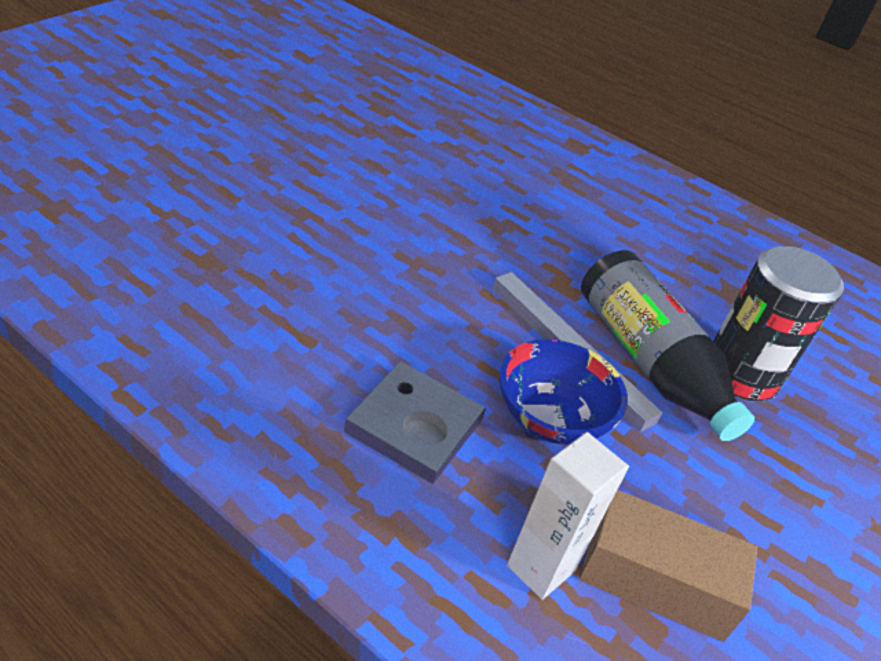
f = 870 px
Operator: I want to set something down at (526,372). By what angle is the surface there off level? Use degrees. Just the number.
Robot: 56
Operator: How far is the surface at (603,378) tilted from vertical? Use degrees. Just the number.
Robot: 20
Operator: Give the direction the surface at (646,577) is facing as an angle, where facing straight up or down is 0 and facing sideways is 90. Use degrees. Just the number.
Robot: 90
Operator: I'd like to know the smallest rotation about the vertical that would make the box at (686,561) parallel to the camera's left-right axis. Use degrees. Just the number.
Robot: 20
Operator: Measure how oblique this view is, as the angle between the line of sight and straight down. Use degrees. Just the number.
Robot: 48
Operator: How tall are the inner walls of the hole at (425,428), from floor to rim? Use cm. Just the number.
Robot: 1.1
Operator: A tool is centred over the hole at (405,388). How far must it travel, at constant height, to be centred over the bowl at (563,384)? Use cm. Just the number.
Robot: 12.0
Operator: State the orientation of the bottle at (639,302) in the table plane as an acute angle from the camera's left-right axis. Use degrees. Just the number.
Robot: 66
